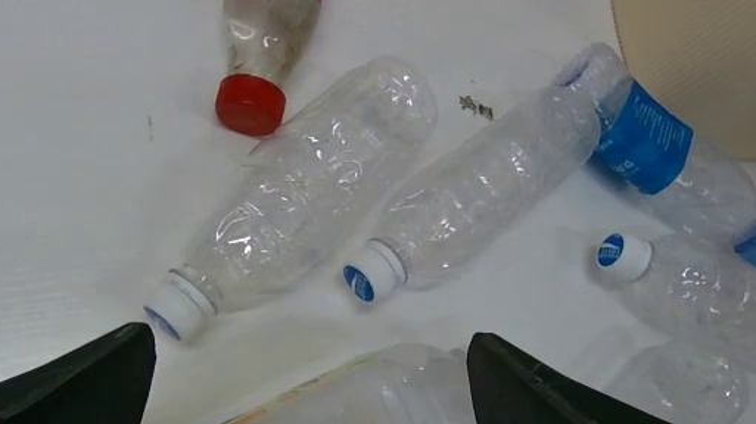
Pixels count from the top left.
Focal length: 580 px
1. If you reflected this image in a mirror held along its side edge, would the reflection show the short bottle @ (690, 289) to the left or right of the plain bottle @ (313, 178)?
Left.
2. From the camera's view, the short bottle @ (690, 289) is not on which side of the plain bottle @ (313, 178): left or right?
Left.
